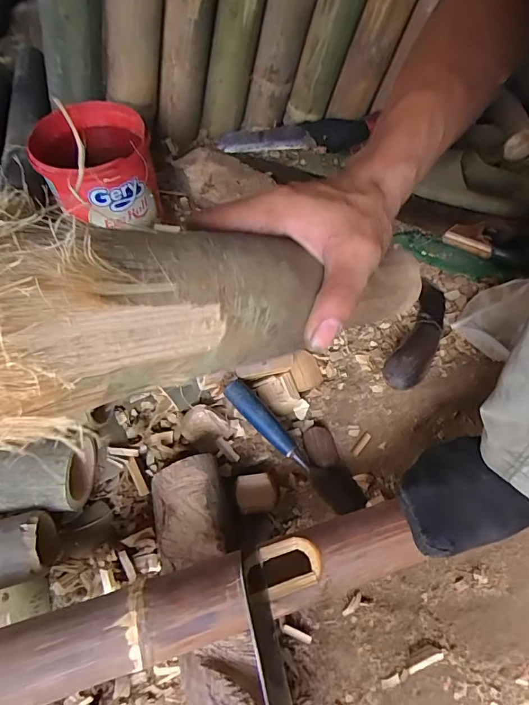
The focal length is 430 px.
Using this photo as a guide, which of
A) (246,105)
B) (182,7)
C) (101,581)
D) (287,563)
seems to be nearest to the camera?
(287,563)

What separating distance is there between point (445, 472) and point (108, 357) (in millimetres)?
334

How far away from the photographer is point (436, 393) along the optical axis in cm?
52.8

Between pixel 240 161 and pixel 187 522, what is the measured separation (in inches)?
22.16

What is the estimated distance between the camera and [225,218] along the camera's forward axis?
23.5 centimetres

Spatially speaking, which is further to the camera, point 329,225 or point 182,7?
point 182,7

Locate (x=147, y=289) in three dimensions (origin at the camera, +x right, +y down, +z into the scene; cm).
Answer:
(-4.3, -2.3, 16.0)

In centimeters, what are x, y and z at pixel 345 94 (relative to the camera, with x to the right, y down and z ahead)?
(14.2, -45.2, 75.8)

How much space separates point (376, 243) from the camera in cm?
23.8

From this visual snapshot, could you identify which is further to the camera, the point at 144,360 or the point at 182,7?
the point at 182,7

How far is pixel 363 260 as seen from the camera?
233 mm

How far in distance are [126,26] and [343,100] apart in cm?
37.4

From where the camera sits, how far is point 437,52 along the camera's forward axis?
0.900 feet

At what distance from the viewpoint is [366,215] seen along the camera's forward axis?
24.3cm

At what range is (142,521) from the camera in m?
0.438

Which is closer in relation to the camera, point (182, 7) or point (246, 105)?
point (182, 7)

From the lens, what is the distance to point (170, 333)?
0.170m

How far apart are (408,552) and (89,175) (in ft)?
1.642

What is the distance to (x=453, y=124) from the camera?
11.37 inches

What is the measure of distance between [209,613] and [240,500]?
0.137 metres

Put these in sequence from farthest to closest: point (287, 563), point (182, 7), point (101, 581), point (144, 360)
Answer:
point (182, 7), point (101, 581), point (287, 563), point (144, 360)

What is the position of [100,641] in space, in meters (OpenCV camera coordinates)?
(-0.113, 0.200, 0.299)

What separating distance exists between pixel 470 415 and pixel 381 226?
35.8 cm
